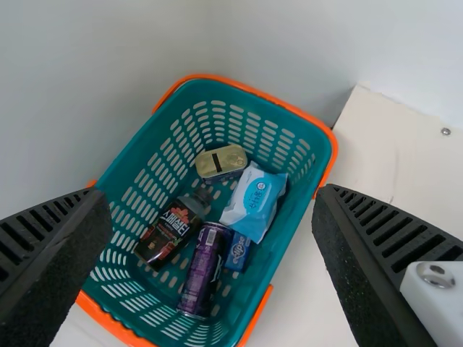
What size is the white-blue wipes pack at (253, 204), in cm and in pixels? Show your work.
Real size: about 12.7 cm
Edge pixels: (239, 232), (269, 174)
Apparent size = sqrt((269 - 239)^2 + (232 - 174)^2) = 65 px
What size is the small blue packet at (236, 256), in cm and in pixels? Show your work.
Real size: about 6.3 cm
Edge pixels: (233, 269), (243, 234)
Apparent size = sqrt((243 - 233)^2 + (269 - 234)^2) = 36 px
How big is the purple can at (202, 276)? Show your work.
Real size: about 15.2 cm
Edge pixels: (191, 317), (218, 223)
Apparent size = sqrt((218 - 191)^2 + (317 - 223)^2) = 98 px
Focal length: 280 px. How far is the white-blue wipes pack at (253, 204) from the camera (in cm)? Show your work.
Distance from the camera = focal length * real size / apparent size = 280 * 12.7 / 65 = 54.7 cm
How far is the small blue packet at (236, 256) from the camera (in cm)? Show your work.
Distance from the camera = focal length * real size / apparent size = 280 * 6.3 / 36 = 49.0 cm
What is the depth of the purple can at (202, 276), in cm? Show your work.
Distance from the camera = focal length * real size / apparent size = 280 * 15.2 / 98 = 43.4 cm
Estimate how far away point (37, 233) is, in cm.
8.5
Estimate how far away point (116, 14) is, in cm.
39.3
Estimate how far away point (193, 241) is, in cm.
53.7
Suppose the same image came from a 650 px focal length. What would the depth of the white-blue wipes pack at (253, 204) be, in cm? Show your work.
Distance from the camera = focal length * real size / apparent size = 650 * 12.7 / 65 = 127.0 cm
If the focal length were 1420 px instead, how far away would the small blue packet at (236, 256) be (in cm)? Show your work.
Distance from the camera = focal length * real size / apparent size = 1420 * 6.3 / 36 = 248.5 cm
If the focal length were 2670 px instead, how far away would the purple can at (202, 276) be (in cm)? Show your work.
Distance from the camera = focal length * real size / apparent size = 2670 * 15.2 / 98 = 414.1 cm
